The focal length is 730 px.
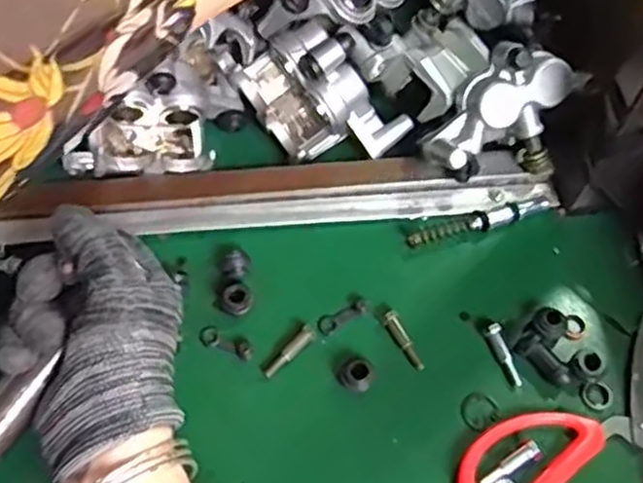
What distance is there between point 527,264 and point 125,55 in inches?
10.78

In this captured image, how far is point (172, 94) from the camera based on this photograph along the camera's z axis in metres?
0.421

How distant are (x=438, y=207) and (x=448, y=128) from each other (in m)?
0.048

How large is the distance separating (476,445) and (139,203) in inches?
9.16

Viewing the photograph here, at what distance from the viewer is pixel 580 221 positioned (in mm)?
440

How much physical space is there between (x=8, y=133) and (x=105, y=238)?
11.4 cm

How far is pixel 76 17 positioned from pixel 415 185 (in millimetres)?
268

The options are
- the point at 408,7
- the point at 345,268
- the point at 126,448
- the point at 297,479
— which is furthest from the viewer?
the point at 408,7

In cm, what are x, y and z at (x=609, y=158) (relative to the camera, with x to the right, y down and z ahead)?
(15.6, -4.5, 39.8)

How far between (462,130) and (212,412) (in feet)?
0.700

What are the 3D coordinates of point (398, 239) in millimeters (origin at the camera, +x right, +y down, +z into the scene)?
(45, -1, 434)

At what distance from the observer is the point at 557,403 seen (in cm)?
38.6

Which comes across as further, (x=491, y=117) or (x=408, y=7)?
(x=408, y=7)

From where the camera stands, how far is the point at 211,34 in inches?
17.38

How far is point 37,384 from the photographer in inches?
13.12

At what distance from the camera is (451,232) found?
429 mm

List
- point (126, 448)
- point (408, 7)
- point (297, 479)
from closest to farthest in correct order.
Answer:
1. point (126, 448)
2. point (297, 479)
3. point (408, 7)

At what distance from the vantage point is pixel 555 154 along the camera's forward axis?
0.453 metres

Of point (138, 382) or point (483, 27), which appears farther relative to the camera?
point (483, 27)

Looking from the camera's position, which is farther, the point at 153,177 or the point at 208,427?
the point at 153,177

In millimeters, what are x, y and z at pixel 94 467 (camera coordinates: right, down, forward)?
(-94, 94, 299)

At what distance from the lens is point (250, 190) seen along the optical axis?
17.33 inches

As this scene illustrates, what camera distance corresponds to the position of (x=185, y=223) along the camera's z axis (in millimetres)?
428
